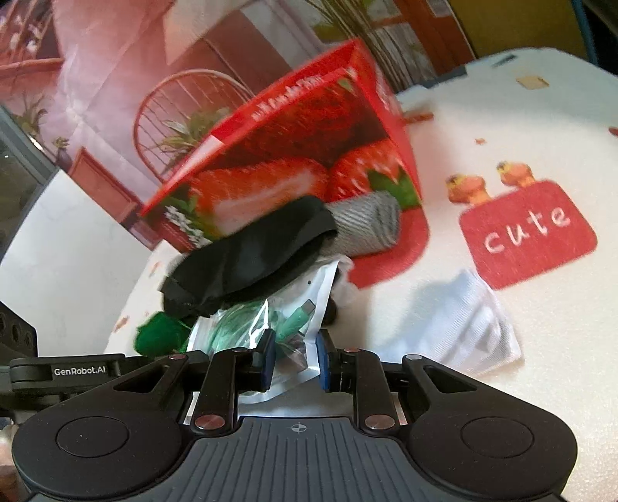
<question>Pick the farther one: the printed tablecloth at 502,128 or the point at 182,109.</question>
<answer>the point at 182,109</answer>
<question>Pick the farther one: the point at 270,127 or the point at 335,463.</question>
<answer>the point at 270,127</answer>
<question>Pick the farther one: the grey knitted roll at 367,224 or the point at 250,217.</question>
<answer>the point at 250,217</answer>
<question>Pick the farther one: the point at 515,192 or the point at 486,139.</question>
<answer>the point at 486,139</answer>
<question>Camera-to-point at 133,282 range? Use inches.</question>
<answer>approximately 47.1 inches</answer>
<question>Checking: how far is the grey knitted roll at 367,224 from the point at 515,192? Use inches.</question>
<answer>approximately 4.9 inches</answer>
<question>How much distance lies between the point at 335,463 and the printed tablecloth at 502,128, point to point? Use inches.</question>
<answer>approximately 12.7 inches</answer>
<question>What's the straight distance from the point at 270,127 over to the point at 486,139? Use inches.</question>
<answer>approximately 8.4 inches</answer>
